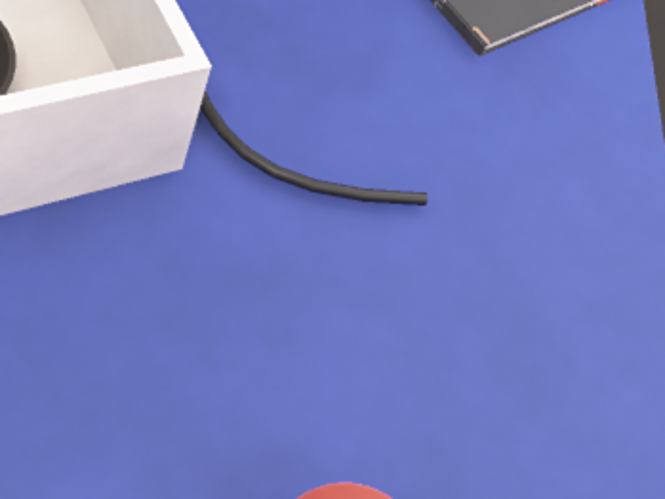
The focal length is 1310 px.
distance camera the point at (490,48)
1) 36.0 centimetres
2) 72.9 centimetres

2

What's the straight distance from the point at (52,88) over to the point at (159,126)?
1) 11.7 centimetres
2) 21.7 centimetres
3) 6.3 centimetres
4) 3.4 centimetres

3

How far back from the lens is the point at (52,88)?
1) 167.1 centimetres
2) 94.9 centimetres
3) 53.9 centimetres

3

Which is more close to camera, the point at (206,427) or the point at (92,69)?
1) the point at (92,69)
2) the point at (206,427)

2

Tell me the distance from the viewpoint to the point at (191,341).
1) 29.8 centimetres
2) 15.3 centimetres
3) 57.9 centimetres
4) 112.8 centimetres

3

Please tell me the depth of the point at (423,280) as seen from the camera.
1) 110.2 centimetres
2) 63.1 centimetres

2

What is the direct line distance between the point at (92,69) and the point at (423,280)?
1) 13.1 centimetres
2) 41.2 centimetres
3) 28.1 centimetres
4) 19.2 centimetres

4

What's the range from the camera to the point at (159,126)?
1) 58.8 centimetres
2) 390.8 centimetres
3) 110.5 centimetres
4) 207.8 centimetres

1

